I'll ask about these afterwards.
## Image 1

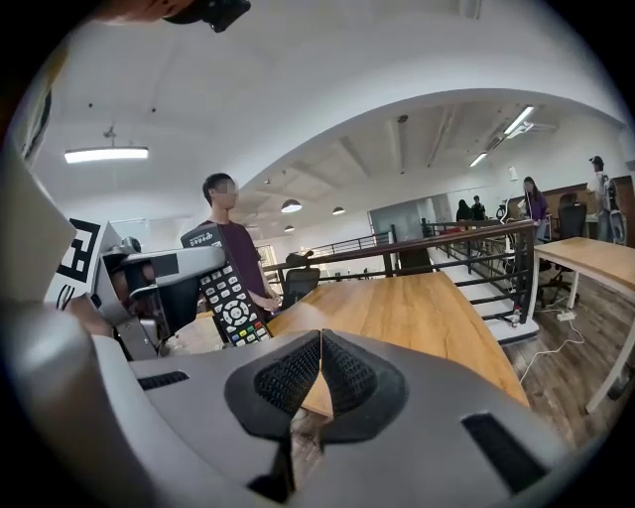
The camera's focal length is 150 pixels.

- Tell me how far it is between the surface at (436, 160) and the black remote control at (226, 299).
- Roughly 6.98 m in a straight line.
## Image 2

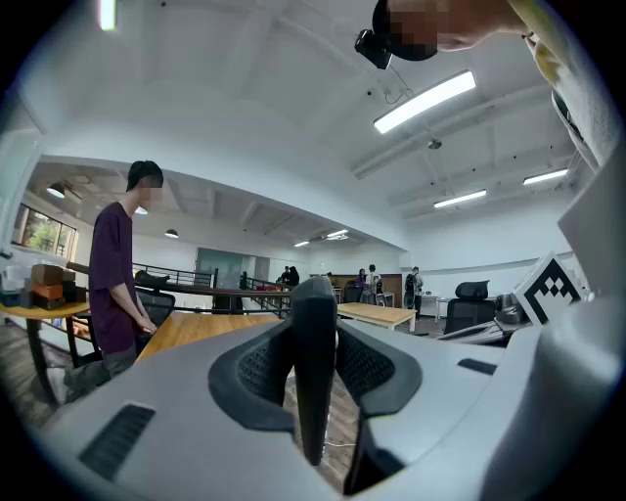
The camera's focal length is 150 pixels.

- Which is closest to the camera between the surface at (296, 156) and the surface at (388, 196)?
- The nearer one is the surface at (296, 156).
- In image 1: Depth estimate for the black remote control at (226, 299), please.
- It's roughly 0.16 m from the lens.
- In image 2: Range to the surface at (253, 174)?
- 1.90 m.
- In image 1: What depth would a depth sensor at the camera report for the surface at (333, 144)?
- Around 3.47 m.
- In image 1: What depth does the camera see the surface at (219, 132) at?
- About 2.06 m from the camera.
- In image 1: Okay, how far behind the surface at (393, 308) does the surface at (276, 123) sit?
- Depth difference is 0.85 m.
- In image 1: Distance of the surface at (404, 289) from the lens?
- Looks like 0.88 m.
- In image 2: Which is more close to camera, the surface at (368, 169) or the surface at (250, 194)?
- The surface at (250, 194) is closer.
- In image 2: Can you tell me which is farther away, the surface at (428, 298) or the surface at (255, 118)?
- The surface at (428, 298) lies farther out.
